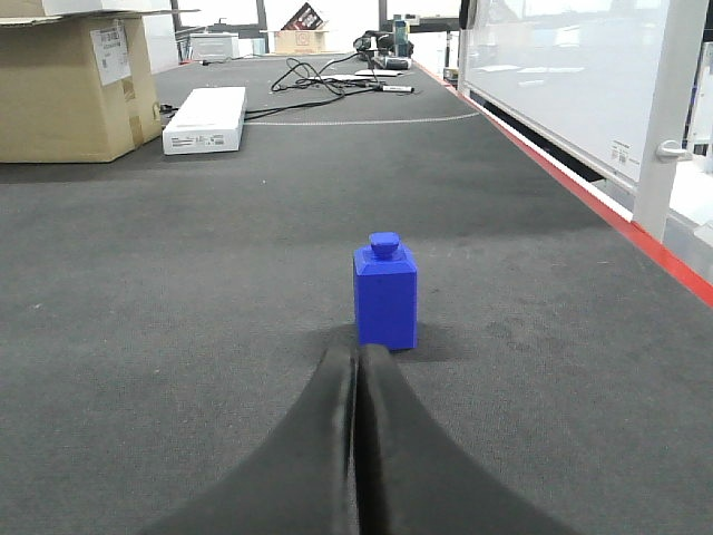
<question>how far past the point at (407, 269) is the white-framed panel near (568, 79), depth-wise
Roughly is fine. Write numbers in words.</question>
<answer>Four hundred ninety-eight millimetres.</answer>
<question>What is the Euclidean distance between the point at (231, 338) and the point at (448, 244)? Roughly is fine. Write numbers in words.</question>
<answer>Two hundred eighty-seven millimetres.</answer>
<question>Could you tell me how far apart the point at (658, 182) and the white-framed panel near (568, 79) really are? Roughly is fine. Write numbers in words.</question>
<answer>Three hundred twenty-seven millimetres.</answer>
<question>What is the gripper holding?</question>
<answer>Nothing.</answer>
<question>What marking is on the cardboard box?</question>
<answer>It has a white printed label on its side.</answer>
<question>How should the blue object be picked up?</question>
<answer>Grip its sides and keep it upright.</answer>
